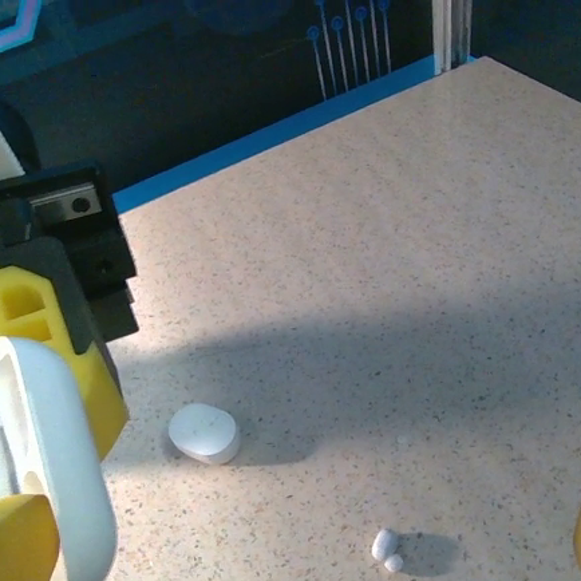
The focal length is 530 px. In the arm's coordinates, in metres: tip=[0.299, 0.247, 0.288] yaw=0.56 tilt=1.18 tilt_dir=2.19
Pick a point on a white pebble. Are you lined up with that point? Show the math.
White pebble: at (387, 541)
Going straight down, the gripper lands: below the picture
Error right in the picture: about 0.005 m
Error up in the picture: about 0.084 m
Picture right, in the arm's axes = (cos(yaw), sin(yaw)) = (cos(0.56), sin(0.56)) = (0.847, 0.531)
Picture up, in the arm's axes = (-sin(yaw), cos(yaw)) = (-0.531, 0.847)
Move = error right * picture right + error up * picture up = 0.005 * (0.847, 0.531) + 0.084 * (-0.531, 0.847) = (-0.040, 0.074) m
New position = tip + move = (0.299, 0.247) + (-0.040, 0.074) = (0.259, 0.321) m
Distance to move = sqrt((-0.040)^2 + 0.074^2) = 0.084 m
Lined up (within 0.02 m)? 0.084 >= 0.02, so no
